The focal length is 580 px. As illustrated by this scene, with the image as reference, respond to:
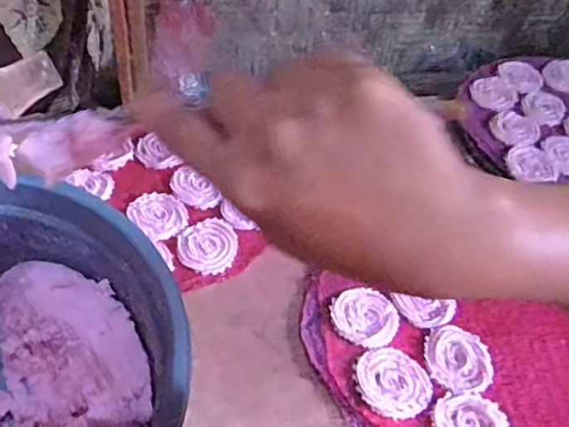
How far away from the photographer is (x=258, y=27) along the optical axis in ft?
3.40

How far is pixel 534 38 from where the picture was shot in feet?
3.84

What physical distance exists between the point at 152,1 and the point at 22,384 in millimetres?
644

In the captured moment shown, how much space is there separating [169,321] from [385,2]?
0.78m

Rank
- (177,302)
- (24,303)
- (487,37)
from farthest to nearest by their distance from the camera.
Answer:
(487,37)
(24,303)
(177,302)

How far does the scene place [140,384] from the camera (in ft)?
1.68

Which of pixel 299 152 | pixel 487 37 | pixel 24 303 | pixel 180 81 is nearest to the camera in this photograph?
pixel 299 152

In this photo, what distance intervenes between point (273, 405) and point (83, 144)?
444 mm

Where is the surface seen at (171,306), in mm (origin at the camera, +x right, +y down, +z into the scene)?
(-98, 80, 500)

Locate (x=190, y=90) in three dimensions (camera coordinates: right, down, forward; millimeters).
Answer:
(-172, -226, 1058)

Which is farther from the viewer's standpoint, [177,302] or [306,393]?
[306,393]

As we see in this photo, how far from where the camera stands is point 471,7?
1.11 meters

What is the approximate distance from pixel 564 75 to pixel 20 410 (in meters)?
0.99

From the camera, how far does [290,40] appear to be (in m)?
1.07

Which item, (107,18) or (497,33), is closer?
(107,18)

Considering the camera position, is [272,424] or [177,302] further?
[272,424]

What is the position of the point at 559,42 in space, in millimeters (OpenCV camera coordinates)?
(538, -335, 1177)

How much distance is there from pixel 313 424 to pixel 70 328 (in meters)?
0.27

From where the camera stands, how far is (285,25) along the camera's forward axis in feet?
3.44

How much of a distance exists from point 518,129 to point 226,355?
607mm

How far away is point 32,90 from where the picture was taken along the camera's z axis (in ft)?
1.31

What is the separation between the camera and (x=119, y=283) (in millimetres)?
587

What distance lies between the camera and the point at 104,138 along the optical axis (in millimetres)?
264
